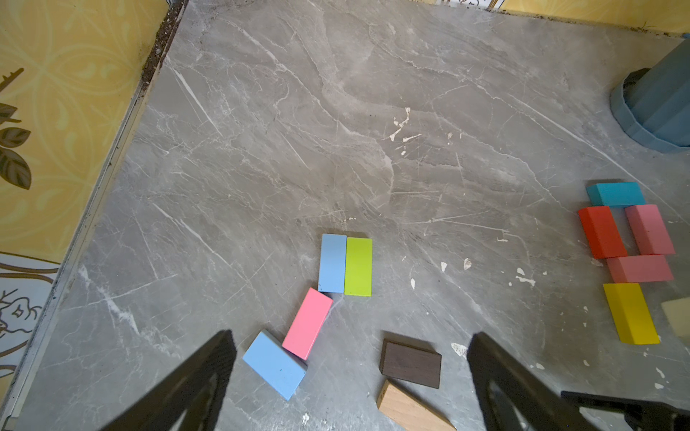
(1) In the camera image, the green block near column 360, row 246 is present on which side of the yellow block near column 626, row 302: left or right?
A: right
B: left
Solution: B
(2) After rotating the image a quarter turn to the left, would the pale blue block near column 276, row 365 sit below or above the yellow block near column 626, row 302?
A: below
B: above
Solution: A
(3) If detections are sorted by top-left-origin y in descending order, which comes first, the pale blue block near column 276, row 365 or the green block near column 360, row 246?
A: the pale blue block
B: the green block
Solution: A
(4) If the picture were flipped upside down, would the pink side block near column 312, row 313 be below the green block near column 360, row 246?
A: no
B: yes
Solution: A
